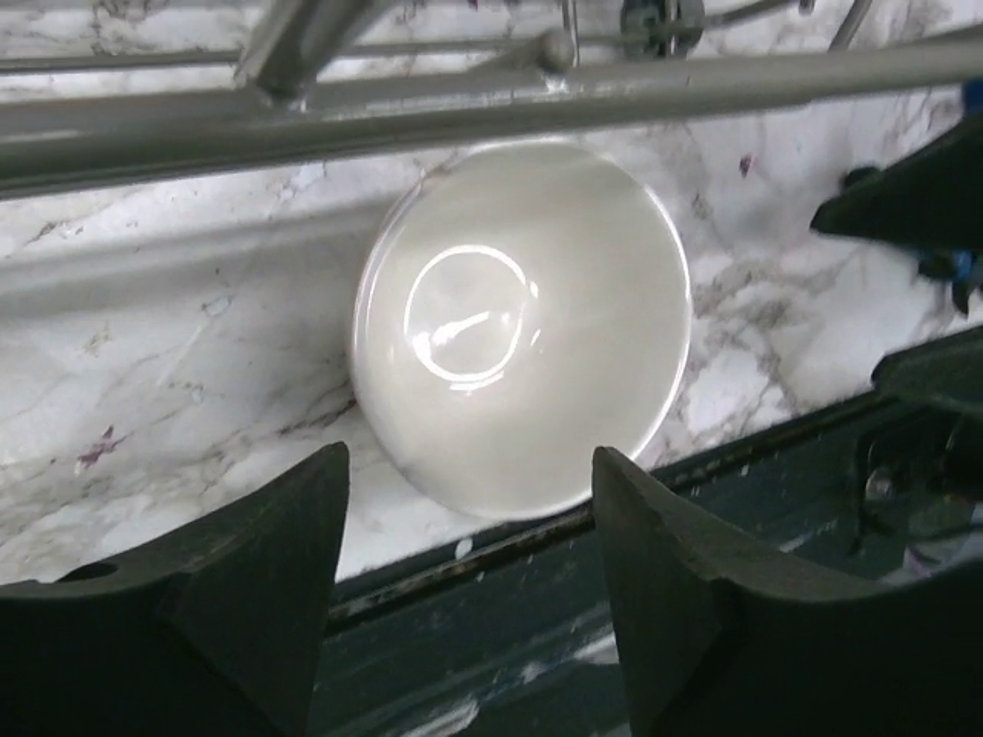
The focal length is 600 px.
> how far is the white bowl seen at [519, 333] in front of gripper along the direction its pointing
Something like 8.9 centimetres.
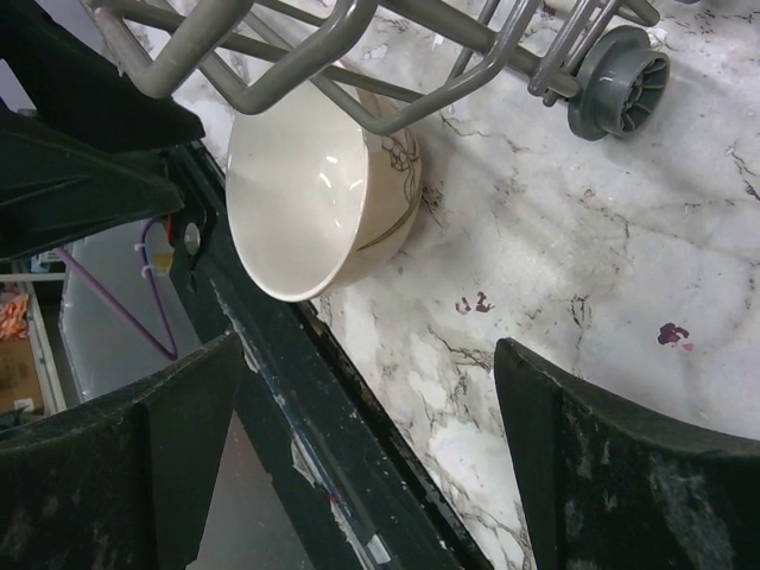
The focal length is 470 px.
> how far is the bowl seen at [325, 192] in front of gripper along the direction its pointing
Something like 14.6 centimetres.
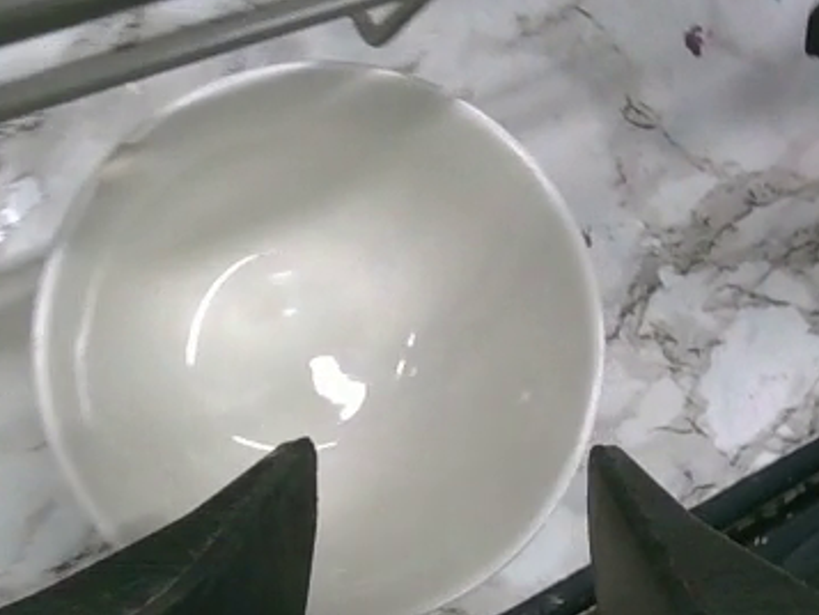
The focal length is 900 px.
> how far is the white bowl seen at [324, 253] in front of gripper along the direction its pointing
Something like 9.6 centimetres.
